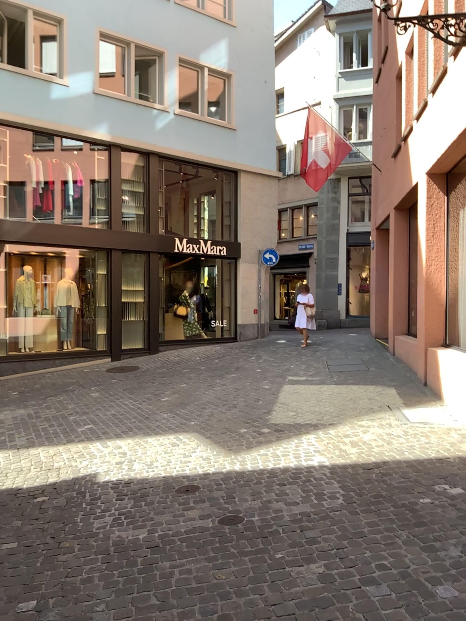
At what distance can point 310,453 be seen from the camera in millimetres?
4863

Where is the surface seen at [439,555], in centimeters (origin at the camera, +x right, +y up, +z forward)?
(113, -136, 286)

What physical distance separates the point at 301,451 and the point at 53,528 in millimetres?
2330

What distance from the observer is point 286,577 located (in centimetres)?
272

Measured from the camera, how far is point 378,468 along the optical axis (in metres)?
4.32

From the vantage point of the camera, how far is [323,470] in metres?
4.38

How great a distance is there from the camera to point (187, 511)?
12.2 feet

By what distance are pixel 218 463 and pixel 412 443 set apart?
1.85 m

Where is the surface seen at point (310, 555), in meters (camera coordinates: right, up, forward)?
(0.44, -1.40, 2.94)

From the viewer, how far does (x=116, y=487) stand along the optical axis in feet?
14.3

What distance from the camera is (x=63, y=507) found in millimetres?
4000

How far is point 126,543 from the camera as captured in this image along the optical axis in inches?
129

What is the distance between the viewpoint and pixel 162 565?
2.96 meters

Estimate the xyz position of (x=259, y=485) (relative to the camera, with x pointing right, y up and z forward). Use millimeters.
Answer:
(206, -1416, 4152)
